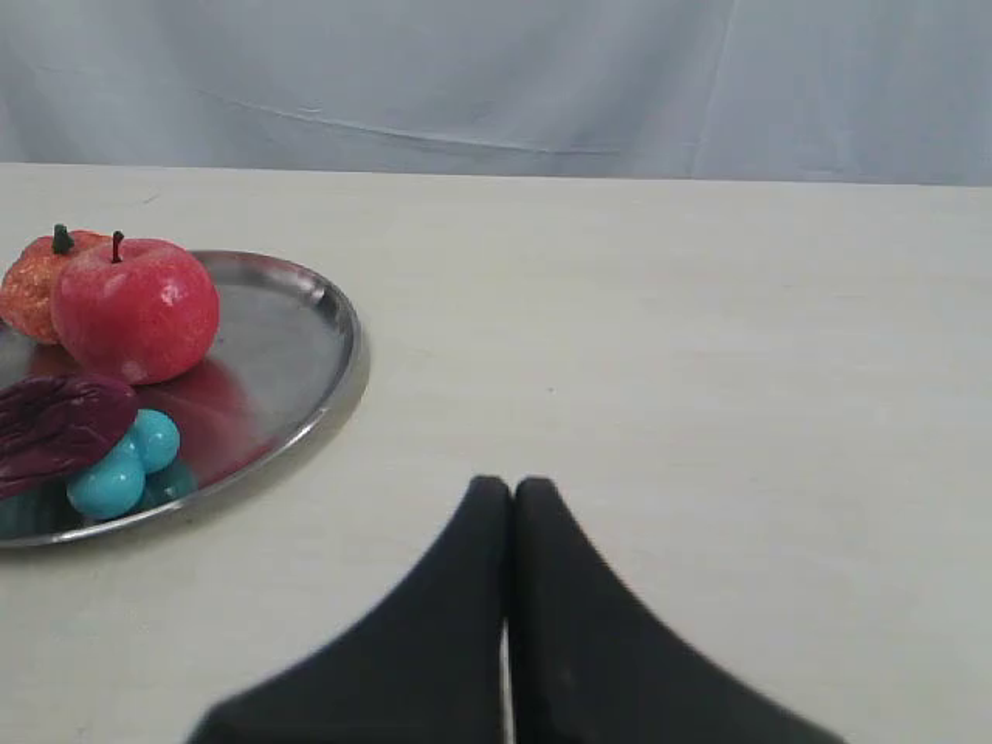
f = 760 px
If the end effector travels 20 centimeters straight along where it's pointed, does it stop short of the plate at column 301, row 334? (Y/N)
Y
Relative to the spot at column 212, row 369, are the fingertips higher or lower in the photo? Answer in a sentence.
In the photo, the fingertips appear lower than the spot at column 212, row 369.
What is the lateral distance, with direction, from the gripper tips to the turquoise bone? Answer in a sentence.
Measured left/right from the fingertips, the turquoise bone sits 16.6 centimeters left.
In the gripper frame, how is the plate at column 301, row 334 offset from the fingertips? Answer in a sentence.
In the end effector's own frame, reaching the plate at column 301, row 334 takes a move of 11.6 centimeters left, 8.6 centimeters down and 34.3 centimeters forward.
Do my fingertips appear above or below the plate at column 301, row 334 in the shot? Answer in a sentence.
In the shot, the fingertips are below the plate at column 301, row 334.
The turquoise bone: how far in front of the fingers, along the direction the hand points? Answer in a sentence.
The fingertips would draw even with the turquoise bone after a forward move of 20.7 centimeters.
